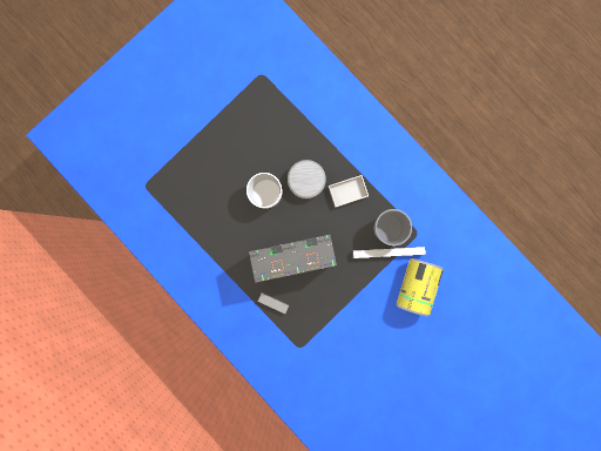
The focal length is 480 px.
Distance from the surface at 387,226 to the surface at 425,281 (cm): 15.3 cm
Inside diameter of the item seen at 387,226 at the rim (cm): 7.1 cm
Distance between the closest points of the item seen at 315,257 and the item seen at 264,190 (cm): 8.4 cm
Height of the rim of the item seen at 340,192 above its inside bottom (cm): 1.8 cm
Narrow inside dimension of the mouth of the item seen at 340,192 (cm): 4.6 cm
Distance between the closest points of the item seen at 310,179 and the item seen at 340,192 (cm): 0.9 cm
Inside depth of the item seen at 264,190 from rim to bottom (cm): 6.5 cm
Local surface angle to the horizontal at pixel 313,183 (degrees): 0 deg
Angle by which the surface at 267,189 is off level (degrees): 0 deg
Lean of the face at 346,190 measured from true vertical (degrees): 90 deg
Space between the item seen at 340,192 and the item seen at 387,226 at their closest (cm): 5.0 cm
